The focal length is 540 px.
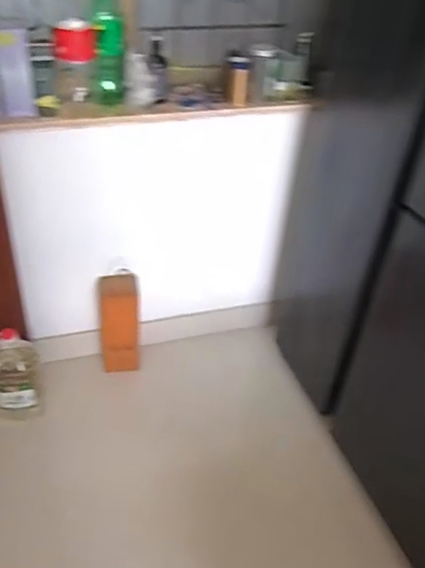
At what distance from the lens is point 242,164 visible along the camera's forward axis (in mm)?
1832

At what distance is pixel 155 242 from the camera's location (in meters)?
2.009

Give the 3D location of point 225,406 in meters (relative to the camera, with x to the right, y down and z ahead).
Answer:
(0.051, 0.468, 2.062)

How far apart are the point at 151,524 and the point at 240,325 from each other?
0.803 m

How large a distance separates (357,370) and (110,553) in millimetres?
1110

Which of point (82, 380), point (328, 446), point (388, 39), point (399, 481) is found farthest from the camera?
point (82, 380)

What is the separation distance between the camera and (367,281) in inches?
58.25

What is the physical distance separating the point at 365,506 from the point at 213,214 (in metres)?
1.082

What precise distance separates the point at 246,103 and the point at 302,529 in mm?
1378

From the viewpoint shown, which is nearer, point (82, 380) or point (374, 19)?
point (374, 19)

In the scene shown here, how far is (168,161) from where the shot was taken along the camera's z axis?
72.66 inches

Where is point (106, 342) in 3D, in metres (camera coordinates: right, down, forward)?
(-0.396, 0.218, 1.996)

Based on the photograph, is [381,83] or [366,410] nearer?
[381,83]

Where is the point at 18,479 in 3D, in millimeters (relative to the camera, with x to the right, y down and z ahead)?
(-689, 694, 1873)

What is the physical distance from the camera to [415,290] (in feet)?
4.278

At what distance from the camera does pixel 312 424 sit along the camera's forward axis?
187.7 cm

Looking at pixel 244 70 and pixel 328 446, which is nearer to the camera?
pixel 244 70

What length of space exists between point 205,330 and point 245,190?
22.48 inches

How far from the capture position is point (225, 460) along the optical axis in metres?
1.994

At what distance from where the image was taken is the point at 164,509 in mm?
1965

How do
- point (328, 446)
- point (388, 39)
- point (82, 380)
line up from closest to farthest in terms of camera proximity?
point (388, 39), point (328, 446), point (82, 380)

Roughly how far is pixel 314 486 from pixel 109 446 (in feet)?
2.504

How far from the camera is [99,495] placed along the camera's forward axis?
1.968 meters
